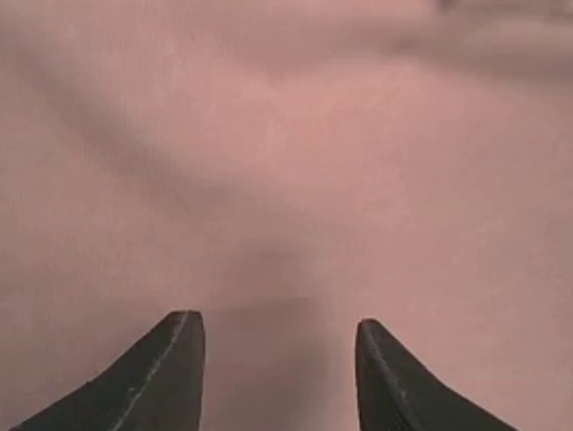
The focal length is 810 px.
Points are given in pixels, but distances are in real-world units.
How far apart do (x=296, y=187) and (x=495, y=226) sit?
0.052 metres

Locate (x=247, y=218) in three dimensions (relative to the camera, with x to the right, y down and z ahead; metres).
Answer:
(-0.008, 0.001, 0.167)

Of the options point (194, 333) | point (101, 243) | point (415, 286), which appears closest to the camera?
point (194, 333)

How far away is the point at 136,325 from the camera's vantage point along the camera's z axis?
0.170m

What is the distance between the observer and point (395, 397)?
0.334 feet

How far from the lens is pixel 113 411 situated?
0.314 feet

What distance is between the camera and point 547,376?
204mm

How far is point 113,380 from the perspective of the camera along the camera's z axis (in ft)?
0.350

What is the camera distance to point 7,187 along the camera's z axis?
0.157m

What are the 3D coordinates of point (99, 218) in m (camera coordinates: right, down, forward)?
(-0.038, 0.001, 0.162)

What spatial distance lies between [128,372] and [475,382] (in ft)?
0.366

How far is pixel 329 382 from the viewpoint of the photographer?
0.184 m

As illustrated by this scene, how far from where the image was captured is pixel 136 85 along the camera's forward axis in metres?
0.154

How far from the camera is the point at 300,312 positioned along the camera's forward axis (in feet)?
0.582

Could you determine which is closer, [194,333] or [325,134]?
[194,333]

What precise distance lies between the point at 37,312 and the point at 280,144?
0.199 feet

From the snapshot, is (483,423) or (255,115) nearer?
(483,423)

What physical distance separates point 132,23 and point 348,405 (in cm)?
9.8

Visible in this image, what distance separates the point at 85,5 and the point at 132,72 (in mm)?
15

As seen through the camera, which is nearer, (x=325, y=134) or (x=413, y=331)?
(x=325, y=134)

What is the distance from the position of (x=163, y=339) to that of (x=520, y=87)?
10.2 centimetres

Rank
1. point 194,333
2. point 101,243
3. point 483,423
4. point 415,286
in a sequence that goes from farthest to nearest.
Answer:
point 415,286 → point 101,243 → point 194,333 → point 483,423

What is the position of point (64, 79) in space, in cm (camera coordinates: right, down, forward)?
(-4.2, -2.6, 15.1)
